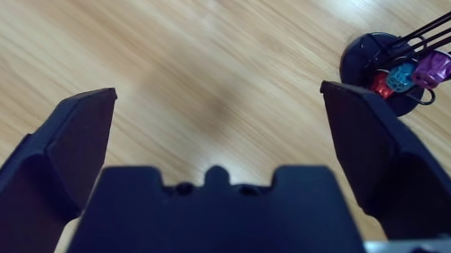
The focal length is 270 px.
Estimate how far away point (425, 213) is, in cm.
6.7
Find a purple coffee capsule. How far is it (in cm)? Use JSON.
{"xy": [438, 64], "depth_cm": 23.4}
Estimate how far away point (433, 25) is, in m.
0.265
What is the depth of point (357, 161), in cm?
9.1
